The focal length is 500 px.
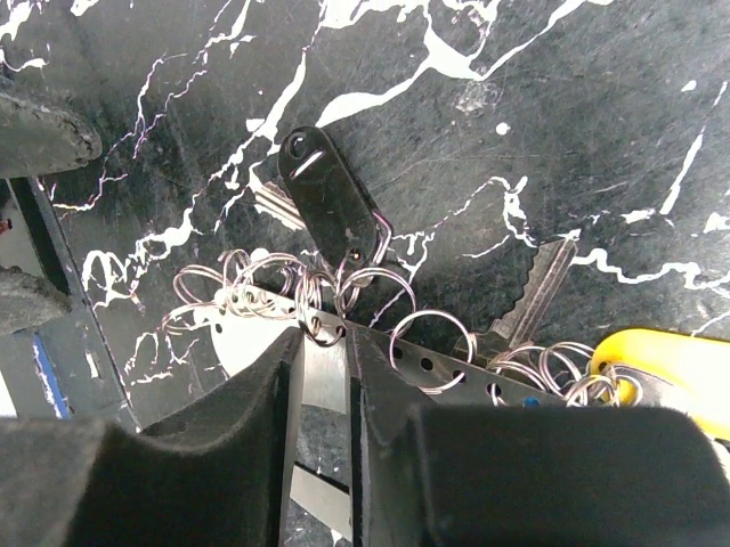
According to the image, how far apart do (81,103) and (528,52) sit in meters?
0.190

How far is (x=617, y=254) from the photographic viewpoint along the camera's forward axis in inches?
4.64

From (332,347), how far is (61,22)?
0.187 m

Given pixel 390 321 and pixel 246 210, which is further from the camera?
pixel 246 210

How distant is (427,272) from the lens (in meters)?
0.143

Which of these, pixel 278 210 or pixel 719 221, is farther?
pixel 278 210

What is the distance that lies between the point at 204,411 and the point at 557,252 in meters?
0.091

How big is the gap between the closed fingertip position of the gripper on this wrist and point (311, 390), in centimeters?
3.3

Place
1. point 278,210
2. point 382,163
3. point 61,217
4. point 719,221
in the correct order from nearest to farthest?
point 719,221
point 382,163
point 278,210
point 61,217

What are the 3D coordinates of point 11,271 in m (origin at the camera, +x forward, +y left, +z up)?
(0.085, 0.063, 0.000)

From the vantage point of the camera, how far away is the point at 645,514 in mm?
30

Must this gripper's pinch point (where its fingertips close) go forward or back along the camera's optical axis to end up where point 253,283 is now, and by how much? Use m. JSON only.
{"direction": "forward", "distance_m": 0.031}

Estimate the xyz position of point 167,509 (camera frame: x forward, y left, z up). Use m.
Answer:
(0.047, 0.019, -0.023)

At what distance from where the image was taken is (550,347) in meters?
0.123

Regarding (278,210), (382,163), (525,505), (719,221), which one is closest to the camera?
(525,505)

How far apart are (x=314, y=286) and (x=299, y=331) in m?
0.017

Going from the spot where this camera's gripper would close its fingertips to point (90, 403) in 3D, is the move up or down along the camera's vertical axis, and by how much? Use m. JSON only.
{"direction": "down", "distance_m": 0.052}

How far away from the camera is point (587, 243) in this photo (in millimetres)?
121

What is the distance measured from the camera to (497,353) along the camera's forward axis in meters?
0.136

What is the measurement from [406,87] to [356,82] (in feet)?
0.053

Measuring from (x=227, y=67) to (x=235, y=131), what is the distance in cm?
2.1

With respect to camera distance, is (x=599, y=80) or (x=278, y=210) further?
(x=278, y=210)

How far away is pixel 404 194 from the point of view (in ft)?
0.467

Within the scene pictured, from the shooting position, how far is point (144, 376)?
22.5 cm

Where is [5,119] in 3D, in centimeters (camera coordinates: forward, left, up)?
(9.8, 7.4, 3.2)

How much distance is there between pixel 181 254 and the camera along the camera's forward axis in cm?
19.6

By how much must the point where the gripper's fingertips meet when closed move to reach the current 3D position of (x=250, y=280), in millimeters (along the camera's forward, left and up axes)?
(31, 29, 16)
